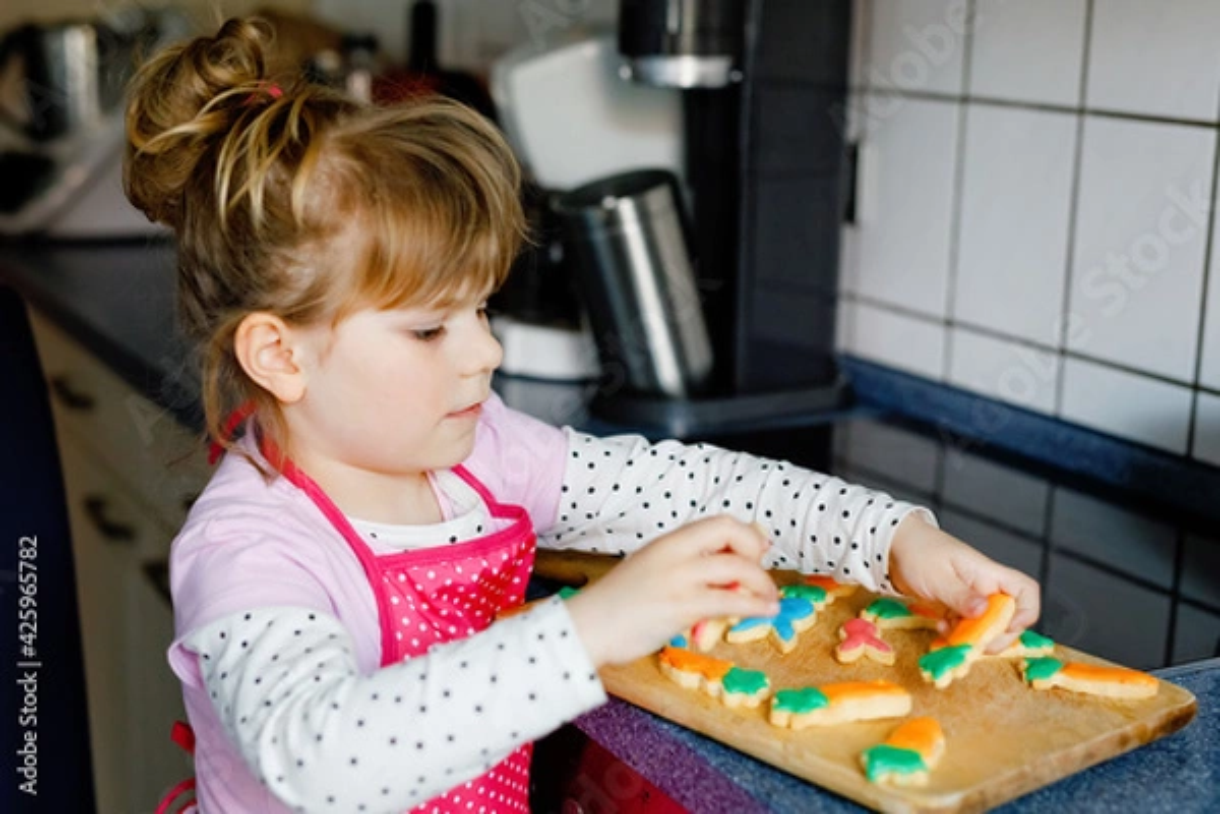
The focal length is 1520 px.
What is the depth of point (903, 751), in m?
0.728
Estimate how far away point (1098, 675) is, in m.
0.823
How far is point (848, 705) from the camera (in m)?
0.781
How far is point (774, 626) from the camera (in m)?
0.885
